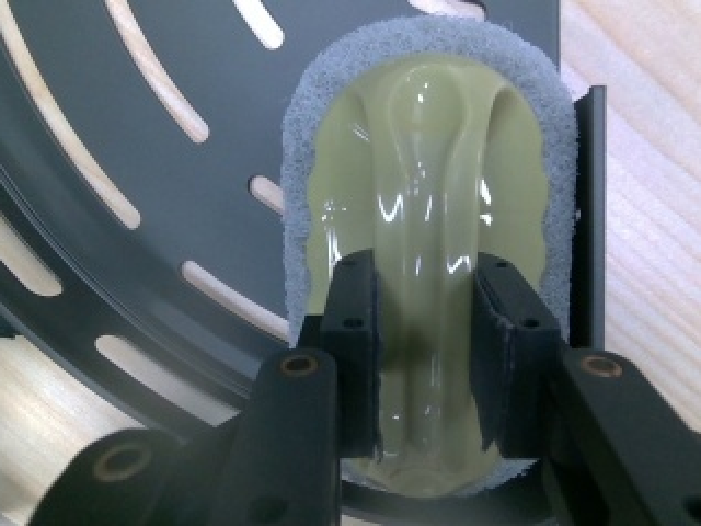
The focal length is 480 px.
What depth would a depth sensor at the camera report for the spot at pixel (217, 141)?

166 mm

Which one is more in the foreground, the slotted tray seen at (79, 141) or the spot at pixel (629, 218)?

the spot at pixel (629, 218)

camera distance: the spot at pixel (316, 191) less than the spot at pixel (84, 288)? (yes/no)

yes

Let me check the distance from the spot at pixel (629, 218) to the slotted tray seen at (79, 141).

193 mm

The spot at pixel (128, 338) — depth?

173 mm

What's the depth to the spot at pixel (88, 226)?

179 mm

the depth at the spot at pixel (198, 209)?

172 mm

